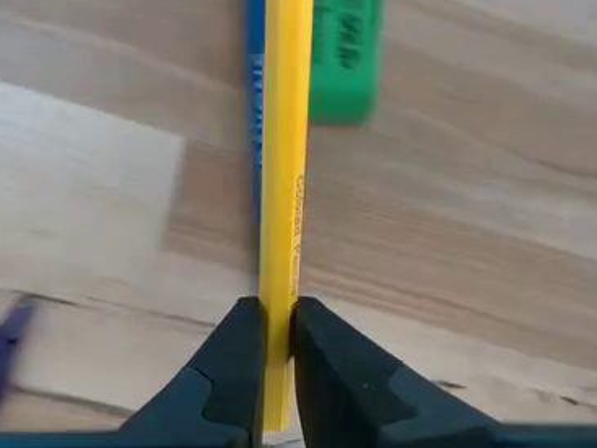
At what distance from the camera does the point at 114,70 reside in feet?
0.422

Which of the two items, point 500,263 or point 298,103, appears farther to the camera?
point 500,263

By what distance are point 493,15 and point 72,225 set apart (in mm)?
121

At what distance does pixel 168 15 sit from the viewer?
4.96 inches

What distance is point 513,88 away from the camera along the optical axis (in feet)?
0.465

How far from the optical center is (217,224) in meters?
0.145

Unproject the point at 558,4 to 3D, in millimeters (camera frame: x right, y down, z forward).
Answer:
(62, -53, 136)

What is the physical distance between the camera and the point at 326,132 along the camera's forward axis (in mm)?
140

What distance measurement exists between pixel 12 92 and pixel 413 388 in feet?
0.387

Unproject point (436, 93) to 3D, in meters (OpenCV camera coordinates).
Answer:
(0.034, -0.033, 0.140)

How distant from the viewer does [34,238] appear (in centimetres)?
14.0

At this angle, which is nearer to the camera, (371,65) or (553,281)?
(371,65)

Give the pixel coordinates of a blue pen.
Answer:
(254, 85)

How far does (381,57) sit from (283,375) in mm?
81

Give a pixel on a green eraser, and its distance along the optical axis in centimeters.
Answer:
[340, 31], 12.5 centimeters

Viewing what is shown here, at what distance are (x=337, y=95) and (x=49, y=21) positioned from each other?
72 millimetres

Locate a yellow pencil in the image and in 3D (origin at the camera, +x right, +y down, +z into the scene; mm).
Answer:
[283,118], at (-3, -18, 90)

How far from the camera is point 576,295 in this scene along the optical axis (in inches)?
6.45

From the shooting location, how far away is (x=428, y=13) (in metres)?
0.133
